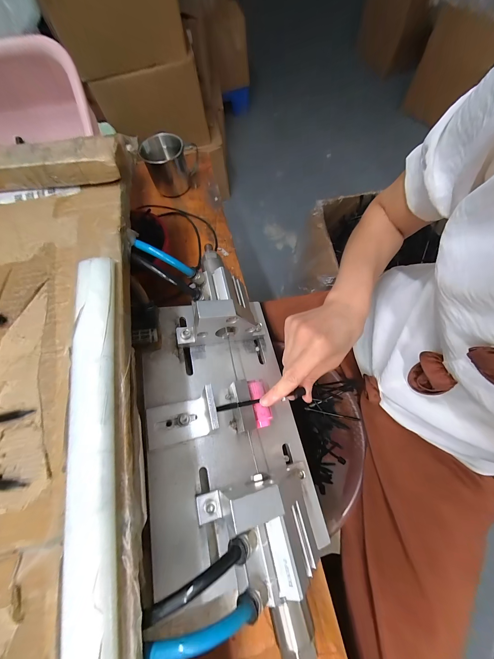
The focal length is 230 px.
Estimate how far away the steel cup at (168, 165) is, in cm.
41.9
